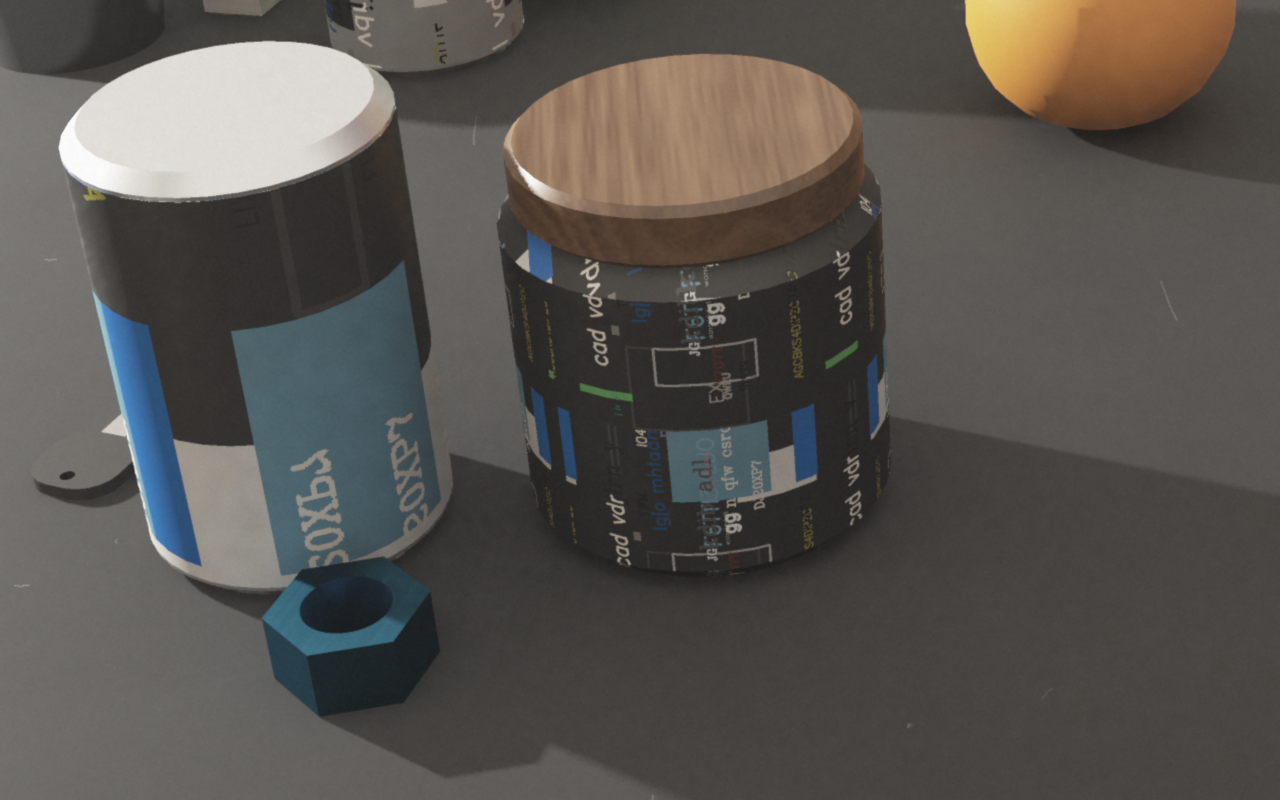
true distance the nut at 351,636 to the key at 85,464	12.7 centimeters.
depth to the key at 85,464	61.2 centimeters.
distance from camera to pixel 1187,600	53.2 centimeters.
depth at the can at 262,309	51.9 centimeters.
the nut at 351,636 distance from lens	51.9 centimeters.
